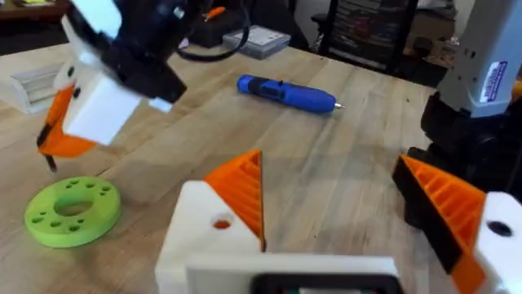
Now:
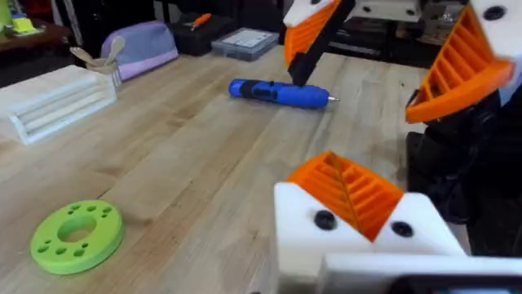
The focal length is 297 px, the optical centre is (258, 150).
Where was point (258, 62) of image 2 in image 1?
[267, 61]
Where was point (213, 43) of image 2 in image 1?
[225, 37]
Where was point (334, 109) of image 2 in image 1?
[339, 115]
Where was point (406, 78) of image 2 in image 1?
[411, 95]
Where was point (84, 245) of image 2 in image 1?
[80, 220]
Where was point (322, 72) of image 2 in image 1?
[330, 78]
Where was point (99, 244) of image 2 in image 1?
[95, 221]
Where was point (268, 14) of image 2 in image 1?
[280, 15]
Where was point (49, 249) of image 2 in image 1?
[43, 220]
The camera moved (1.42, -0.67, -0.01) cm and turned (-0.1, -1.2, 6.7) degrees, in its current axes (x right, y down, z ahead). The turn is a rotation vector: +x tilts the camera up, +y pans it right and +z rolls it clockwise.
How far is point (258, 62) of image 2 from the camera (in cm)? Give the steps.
Match in image 1: (267, 61)
Lens distortion: small
With the camera's turn undone = (267, 61) rotated by (0.1, 1.2, -6.7) degrees = (263, 60)
Disparity in x = 263 - 258 = 5 px, too small to triangulate
Depth: about 82.1 cm
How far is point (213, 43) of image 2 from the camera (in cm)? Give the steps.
Match in image 1: (225, 37)
Lens distortion: small
With the camera's turn undone = (225, 37) rotated by (0.1, 1.2, -6.7) degrees = (218, 41)
Disparity in x = 218 - 213 = 5 px, too small to triangulate
Depth: about 84.1 cm
